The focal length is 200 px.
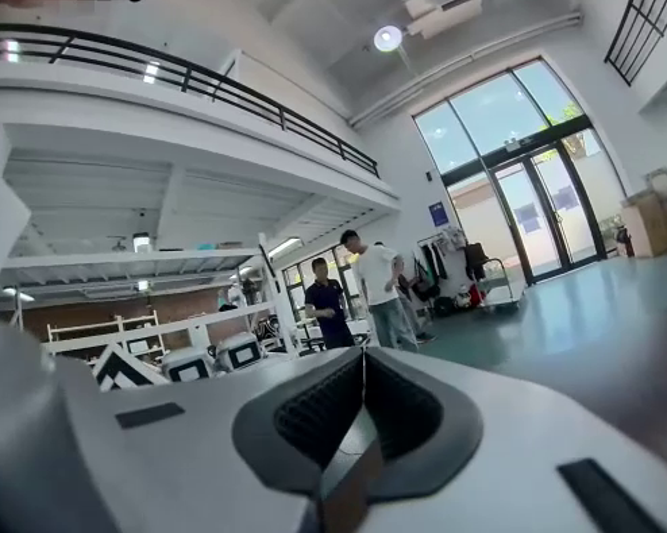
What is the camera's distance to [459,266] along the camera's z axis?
3.376m

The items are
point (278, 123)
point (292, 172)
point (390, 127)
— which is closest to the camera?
point (292, 172)

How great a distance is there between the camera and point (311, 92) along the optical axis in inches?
131.35

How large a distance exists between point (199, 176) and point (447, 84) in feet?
16.624

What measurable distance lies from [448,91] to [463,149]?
149.1 cm

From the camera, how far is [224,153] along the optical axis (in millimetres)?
1489

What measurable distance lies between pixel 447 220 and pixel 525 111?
3028mm

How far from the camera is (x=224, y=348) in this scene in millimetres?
1396

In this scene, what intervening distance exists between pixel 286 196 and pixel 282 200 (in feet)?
0.415

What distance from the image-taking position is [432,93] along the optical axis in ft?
10.557

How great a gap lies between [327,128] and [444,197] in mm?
2743

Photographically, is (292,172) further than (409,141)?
No

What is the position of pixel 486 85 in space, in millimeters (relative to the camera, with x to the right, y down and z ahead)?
(3288, -3994, 2644)

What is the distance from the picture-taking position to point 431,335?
2878 millimetres

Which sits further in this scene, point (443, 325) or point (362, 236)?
point (362, 236)

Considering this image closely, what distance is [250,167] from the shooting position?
5.714 ft

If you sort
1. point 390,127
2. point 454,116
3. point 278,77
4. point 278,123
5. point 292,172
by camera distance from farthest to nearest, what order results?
1. point 390,127
2. point 454,116
3. point 278,77
4. point 278,123
5. point 292,172

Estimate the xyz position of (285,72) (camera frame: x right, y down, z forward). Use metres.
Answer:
(-1.025, -3.502, 2.762)

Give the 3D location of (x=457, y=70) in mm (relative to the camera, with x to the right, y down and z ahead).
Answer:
(2599, -4319, 2735)

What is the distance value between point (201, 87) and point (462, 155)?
4.650 metres

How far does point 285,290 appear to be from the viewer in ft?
21.408

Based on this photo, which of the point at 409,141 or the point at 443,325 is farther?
the point at 409,141

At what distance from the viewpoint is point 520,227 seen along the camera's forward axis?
2.899 metres
